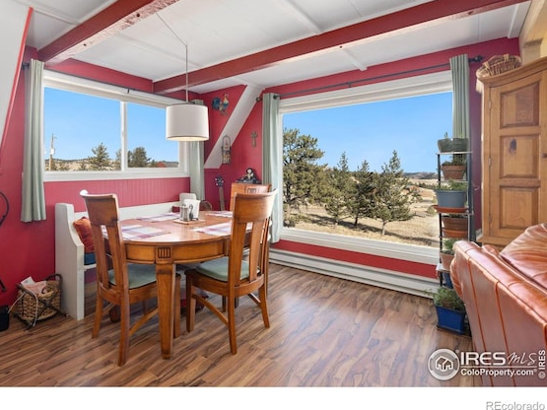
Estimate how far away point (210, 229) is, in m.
2.410
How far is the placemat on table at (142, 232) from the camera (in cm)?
238.1
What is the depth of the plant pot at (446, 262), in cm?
249.2
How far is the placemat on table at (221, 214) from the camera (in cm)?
316.2
